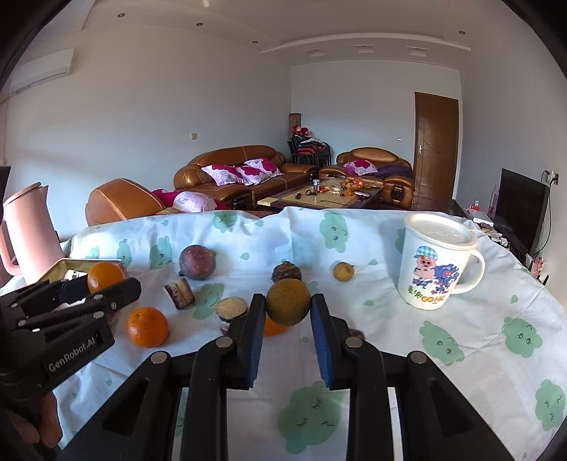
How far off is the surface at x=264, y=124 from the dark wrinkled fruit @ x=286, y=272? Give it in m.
Around 3.989 m.

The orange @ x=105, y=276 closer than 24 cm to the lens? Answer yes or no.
Yes.

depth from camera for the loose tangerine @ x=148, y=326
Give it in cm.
Around 17.3 cm.

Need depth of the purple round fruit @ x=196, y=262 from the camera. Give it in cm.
Around 27.2 cm.

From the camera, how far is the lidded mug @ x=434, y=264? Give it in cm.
Around 19.1 cm.

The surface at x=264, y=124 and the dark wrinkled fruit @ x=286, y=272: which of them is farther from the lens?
The surface at x=264, y=124.

